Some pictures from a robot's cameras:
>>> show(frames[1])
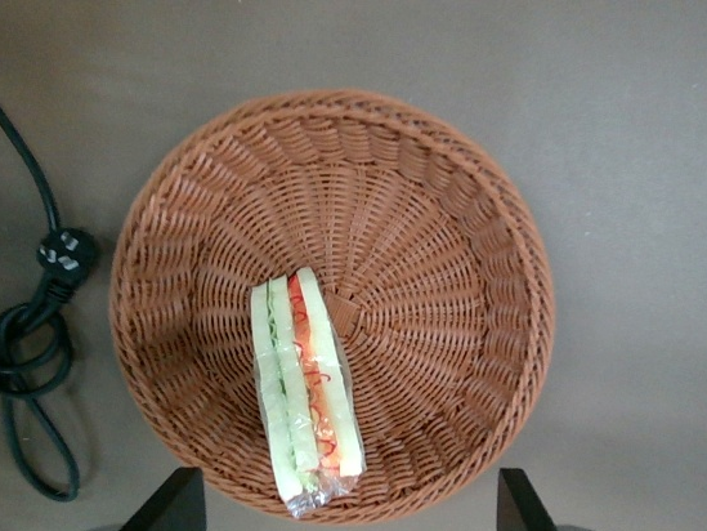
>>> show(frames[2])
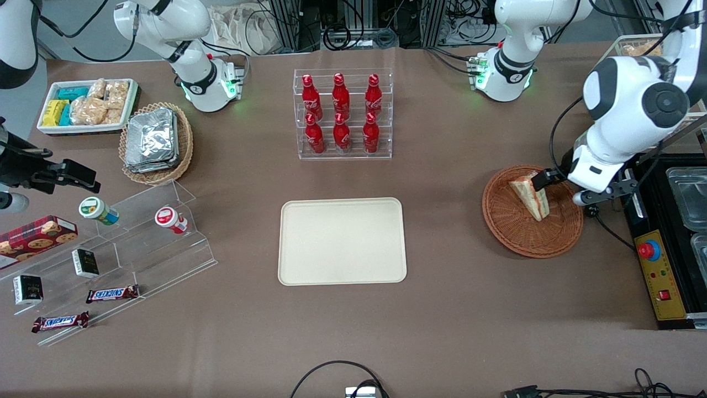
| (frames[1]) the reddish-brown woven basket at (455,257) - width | 290 millimetres. |
